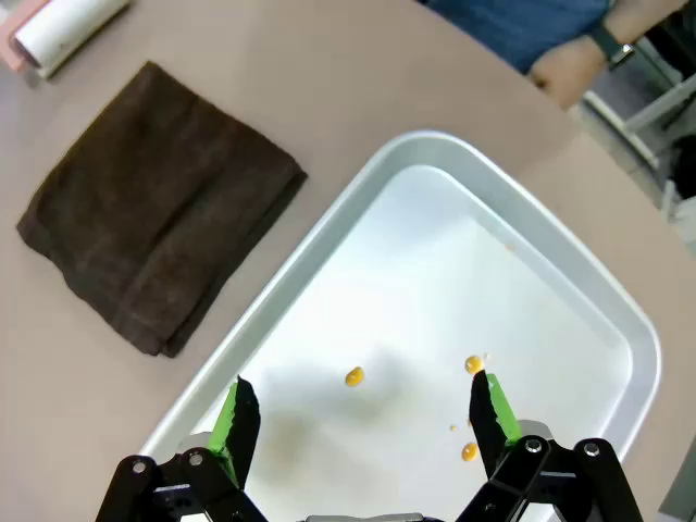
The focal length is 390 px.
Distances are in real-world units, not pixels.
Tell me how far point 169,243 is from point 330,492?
189mm

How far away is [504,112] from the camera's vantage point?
0.975 ft

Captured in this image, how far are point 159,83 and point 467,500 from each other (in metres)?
0.379

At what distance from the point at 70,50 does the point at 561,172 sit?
43.9 cm

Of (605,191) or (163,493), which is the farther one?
(605,191)

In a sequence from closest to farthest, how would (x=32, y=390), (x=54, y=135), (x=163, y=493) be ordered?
(x=163, y=493) < (x=32, y=390) < (x=54, y=135)

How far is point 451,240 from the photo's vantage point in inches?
10.50

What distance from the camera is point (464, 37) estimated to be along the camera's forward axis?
308 millimetres

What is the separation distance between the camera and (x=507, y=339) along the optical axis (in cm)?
26.1

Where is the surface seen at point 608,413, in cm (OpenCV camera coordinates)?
(21.4, 12.0, 26.3)

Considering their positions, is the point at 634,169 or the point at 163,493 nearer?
the point at 163,493

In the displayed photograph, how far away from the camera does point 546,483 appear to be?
0.266 ft

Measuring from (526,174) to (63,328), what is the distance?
0.364 meters

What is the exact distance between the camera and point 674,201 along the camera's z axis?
43.61 inches

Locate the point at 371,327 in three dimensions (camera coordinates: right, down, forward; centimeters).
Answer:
(1.4, 3.8, 24.9)

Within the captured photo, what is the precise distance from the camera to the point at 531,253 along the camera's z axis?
274mm

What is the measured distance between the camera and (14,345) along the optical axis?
21.4cm

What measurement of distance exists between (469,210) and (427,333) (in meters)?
0.092

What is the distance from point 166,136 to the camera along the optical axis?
248mm

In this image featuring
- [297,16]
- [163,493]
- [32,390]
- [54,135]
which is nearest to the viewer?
[163,493]

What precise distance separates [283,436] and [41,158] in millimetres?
278

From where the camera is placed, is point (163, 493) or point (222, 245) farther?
point (222, 245)

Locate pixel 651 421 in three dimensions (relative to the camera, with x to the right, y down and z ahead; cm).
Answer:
(27.9, 14.1, 26.9)
